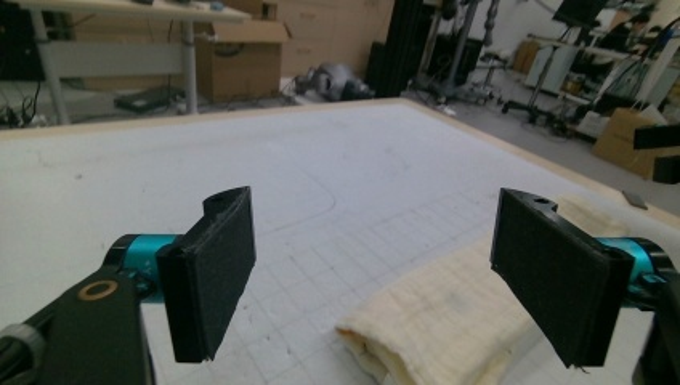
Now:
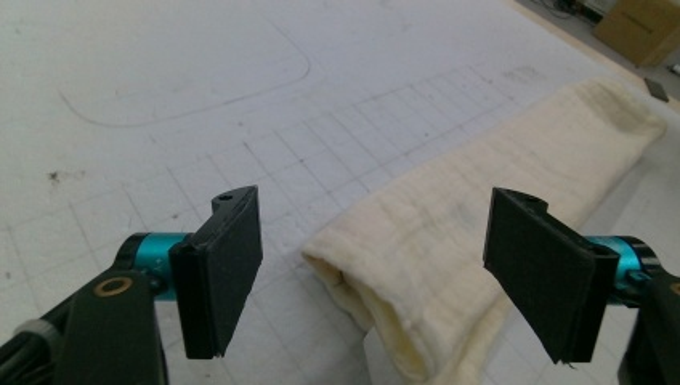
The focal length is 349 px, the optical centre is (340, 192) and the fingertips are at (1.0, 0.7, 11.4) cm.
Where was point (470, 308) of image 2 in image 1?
[463, 368]
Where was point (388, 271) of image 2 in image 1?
[397, 333]
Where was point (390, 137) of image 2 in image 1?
[398, 248]
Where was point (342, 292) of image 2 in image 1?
[366, 360]
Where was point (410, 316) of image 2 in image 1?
[412, 363]
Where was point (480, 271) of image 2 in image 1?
[470, 340]
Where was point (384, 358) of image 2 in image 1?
out of view
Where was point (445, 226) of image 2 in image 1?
[441, 310]
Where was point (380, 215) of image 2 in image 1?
[390, 300]
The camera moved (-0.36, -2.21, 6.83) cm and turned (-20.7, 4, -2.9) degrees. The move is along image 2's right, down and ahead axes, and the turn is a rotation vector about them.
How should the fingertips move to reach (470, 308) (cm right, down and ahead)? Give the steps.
Match in image 1: (463, 368)
Lens distortion: small
Corrected for the turn = (463, 368) rotated by (20.7, -4, 2.9) degrees = (420, 232)
Parallax in y = 232 − 308 = -76 px
Pixels from centre = 232 − 192 = 40 px
Depth = (focal length × move down − pixels from centre × move ahead) ÷ parallax = (349 × (-2.21) − 40 × 6.83) ÷ (-76) = (-771.29 − 273.2) ÷ (-76) = -1044.49 ÷ (-76) = 13.7 cm
Right of the camera = (x − centre x) × depth ÷ focal length = (470 − 340) × 13.7 ÷ 349 = 5.1 cm
Down from the camera = (y − centre y) × depth ÷ focal length = (308 − 192) × 13.7 ÷ 349 = 4.6 cm
Offset = (right, down, depth) − fingertips = (5.1, 4.6, 13.7) − (1.0, 0.7, 11.4) = (4.1, 3.9, 2.3) cm
Is that point where the fingertips would close? no
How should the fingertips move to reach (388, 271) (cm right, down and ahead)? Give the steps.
Match in image 1: (397, 333)
Lens distortion: small
Corrected for the turn = (397, 333) rotated by (20.7, -4, 2.9) degrees = (365, 201)
Parallax in y = 201 − 271 = -70 px
Pixels from centre = 201 − 192 = 9 px
Depth = (focal length × move down − pixels from centre × move ahead) ÷ parallax = (349 × (-2.21) − 9 × 6.83) ÷ (-70) = (-771.29 − 61.47) ÷ (-70) = -832.76 ÷ (-70) = 11.9 cm
Right of the camera = (x − centre x) × depth ÷ focal length = (388 − 340) × 11.9 ÷ 349 = 1.6 cm
Down from the camera = (y − centre y) × depth ÷ focal length = (271 − 192) × 11.9 ÷ 349 = 2.7 cm
Offset = (right, down, depth) − fingertips = (1.6, 2.7, 11.9) − (1.0, 0.7, 11.4) = (0.6, 2.0, 0.5) cm
Is that point where the fingertips would close? no
